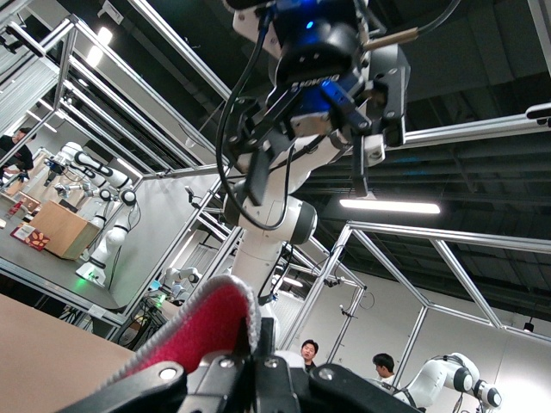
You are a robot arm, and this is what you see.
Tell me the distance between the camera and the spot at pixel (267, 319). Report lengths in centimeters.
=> 15.8 centimeters
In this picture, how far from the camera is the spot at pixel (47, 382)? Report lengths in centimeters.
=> 77.4 centimeters
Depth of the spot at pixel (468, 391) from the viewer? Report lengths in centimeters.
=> 150.1 centimeters
